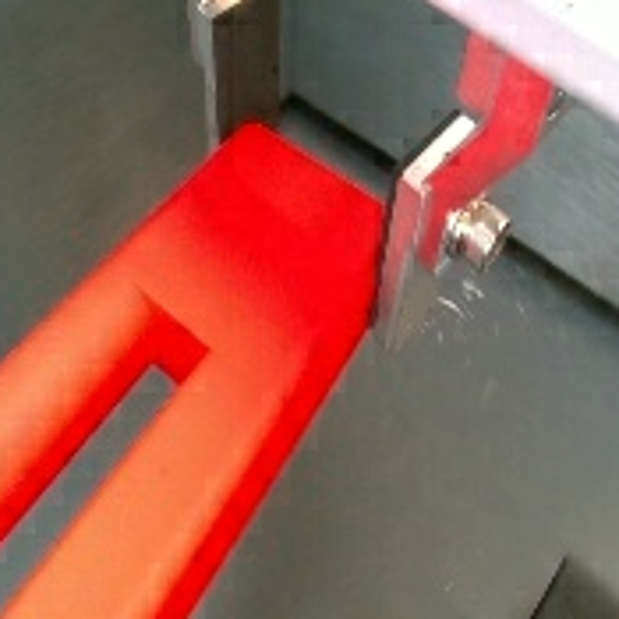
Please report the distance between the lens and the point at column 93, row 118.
~25.2 centimeters
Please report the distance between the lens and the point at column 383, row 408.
~23.9 centimeters
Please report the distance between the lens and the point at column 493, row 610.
~20.1 centimeters
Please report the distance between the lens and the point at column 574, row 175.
~27.1 centimeters
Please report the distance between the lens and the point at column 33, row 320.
~22.7 centimeters
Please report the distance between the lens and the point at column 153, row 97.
~27.1 centimeters
